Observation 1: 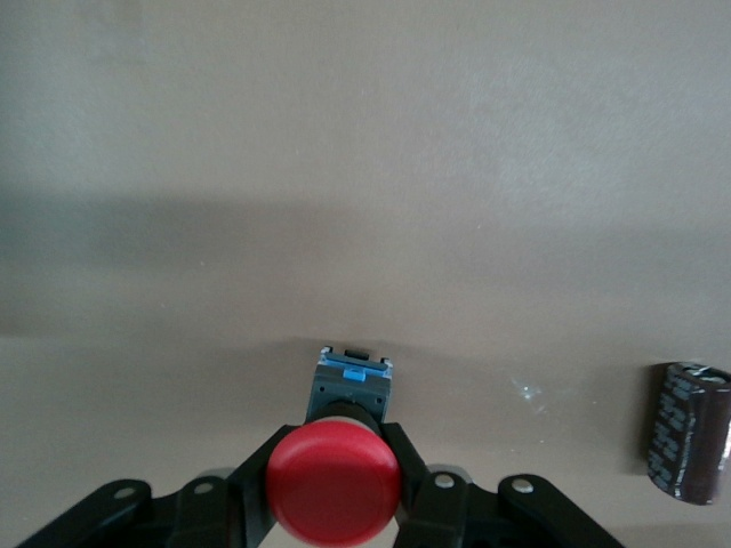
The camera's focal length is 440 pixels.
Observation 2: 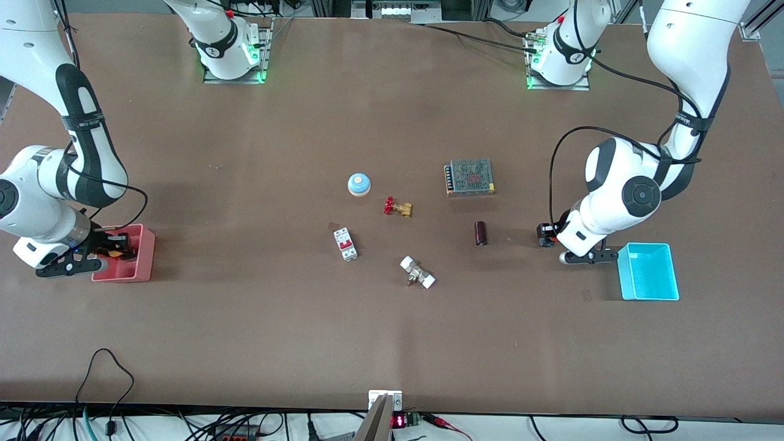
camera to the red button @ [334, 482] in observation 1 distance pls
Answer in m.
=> Around 0.121 m.
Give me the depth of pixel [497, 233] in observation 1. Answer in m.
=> Around 0.202 m.
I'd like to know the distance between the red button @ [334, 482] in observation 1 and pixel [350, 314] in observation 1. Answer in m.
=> Around 0.093 m.
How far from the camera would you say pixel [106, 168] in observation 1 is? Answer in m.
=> Around 0.185 m.
